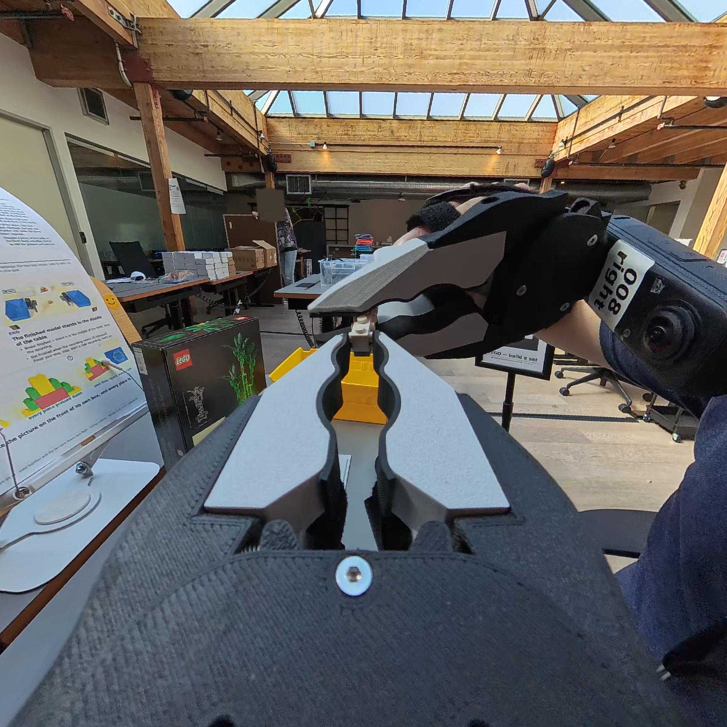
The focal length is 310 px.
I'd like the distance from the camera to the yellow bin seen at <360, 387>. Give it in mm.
679
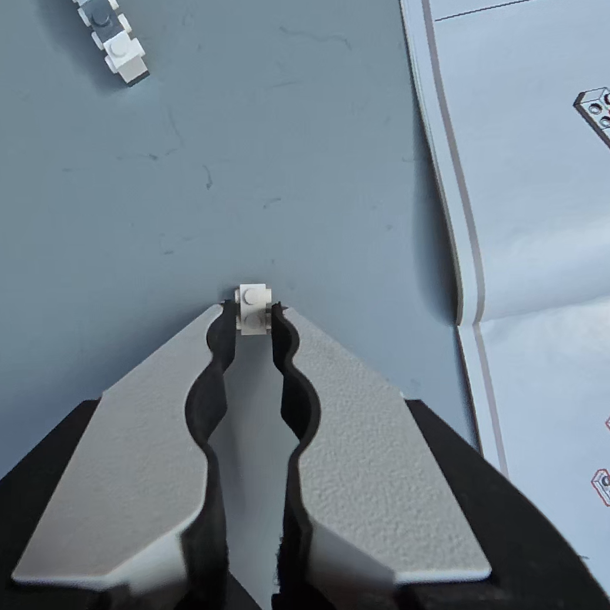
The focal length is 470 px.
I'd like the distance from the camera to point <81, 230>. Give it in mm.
156
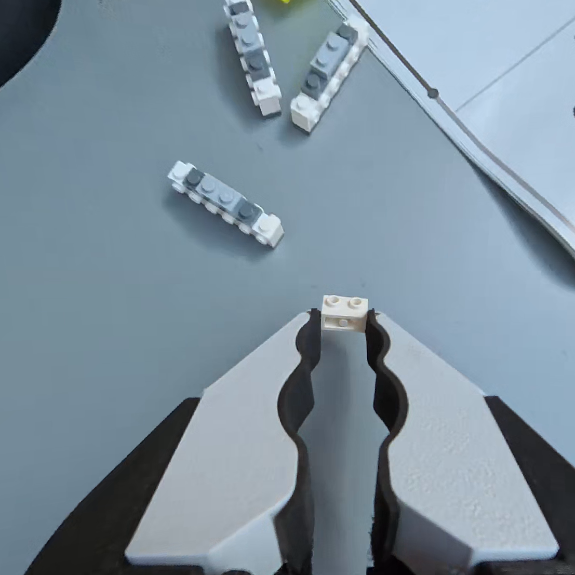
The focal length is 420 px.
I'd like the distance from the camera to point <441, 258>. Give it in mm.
172
